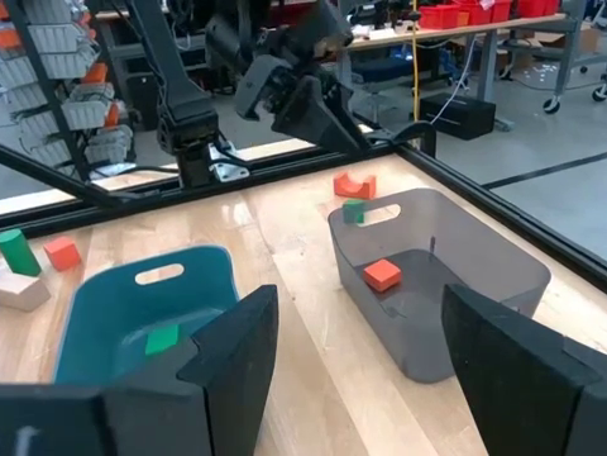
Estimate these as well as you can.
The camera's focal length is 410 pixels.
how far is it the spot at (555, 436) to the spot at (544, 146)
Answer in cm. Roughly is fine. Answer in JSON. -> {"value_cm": 284}
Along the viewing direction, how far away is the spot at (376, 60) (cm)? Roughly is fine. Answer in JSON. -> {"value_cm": 279}
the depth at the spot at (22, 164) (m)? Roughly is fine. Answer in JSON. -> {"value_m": 0.57}
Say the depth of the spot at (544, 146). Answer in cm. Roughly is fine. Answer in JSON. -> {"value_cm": 243}
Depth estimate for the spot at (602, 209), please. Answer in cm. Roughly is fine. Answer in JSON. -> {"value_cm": 180}
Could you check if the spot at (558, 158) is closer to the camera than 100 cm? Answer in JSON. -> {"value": false}
